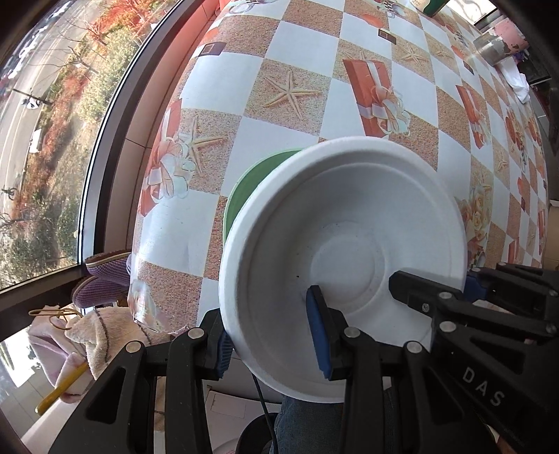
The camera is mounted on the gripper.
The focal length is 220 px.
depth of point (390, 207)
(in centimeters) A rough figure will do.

12 cm

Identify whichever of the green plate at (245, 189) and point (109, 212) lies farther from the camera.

point (109, 212)

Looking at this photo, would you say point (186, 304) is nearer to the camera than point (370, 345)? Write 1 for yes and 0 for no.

0

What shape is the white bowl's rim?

Round

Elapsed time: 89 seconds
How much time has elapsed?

89 seconds have elapsed.

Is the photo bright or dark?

The photo is brightly lit, with daylight coming in through the window.

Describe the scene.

A black gripper holds a white bowl over a table with a checkered, patterned covering. Something green shows from behind the bowl. A window on the left looks out onto plants and a paved area.

